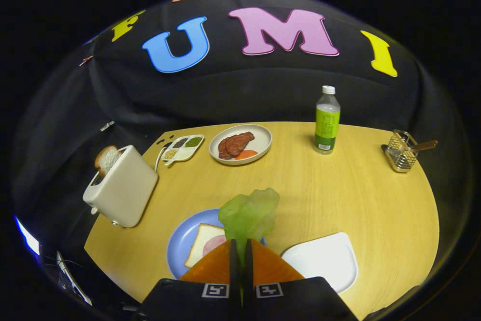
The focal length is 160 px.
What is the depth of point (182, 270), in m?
0.238
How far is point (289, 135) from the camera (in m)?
0.506
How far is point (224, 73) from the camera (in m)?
0.470
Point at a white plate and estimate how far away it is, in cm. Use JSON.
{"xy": [259, 144], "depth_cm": 49.2}
